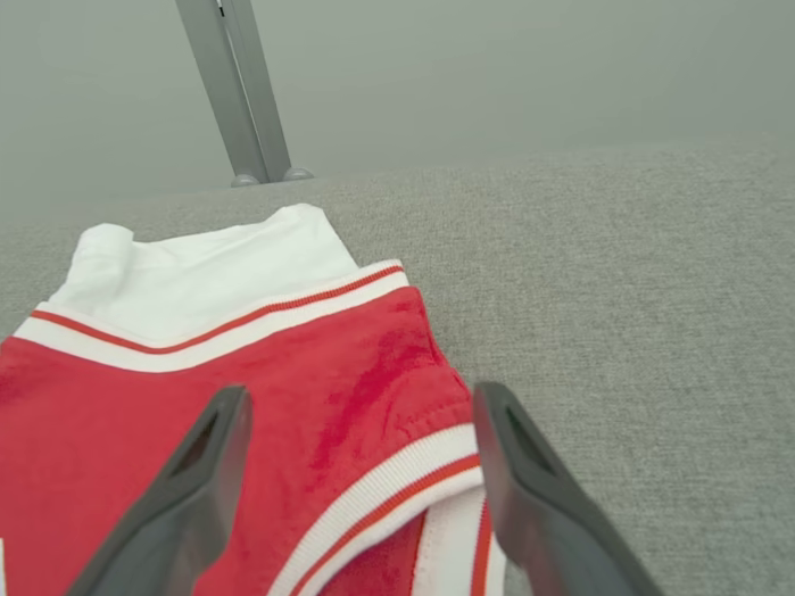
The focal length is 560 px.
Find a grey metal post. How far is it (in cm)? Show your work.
Pixel: (223, 63)
Endpoints: (200, 74), (263, 53)
Size in the image = sqrt((263 - 200)**2 + (74 - 53)**2) = 66 px
Physical size ~ 7.1 cm
Depth = focal length * physical size / size in the image = 560 * 7.1 / 66 = 60.2 cm
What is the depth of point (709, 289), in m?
0.199
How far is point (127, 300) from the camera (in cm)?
23.4
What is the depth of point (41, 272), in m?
0.298
